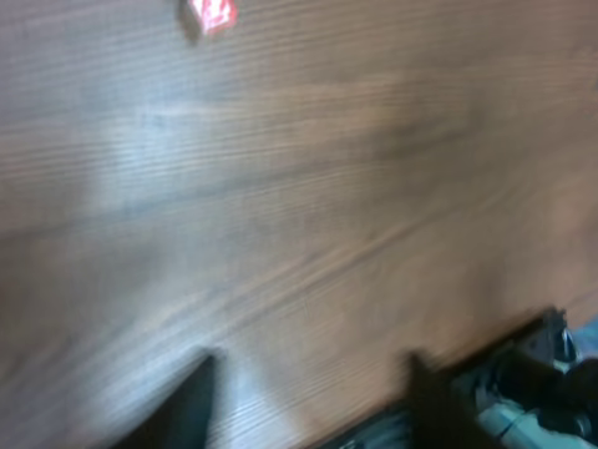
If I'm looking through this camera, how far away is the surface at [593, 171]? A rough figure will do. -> Looks like 62 cm.
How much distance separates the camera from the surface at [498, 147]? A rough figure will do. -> Its depth is about 52 cm.
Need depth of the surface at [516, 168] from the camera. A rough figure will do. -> 54 cm.
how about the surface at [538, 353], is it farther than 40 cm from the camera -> yes
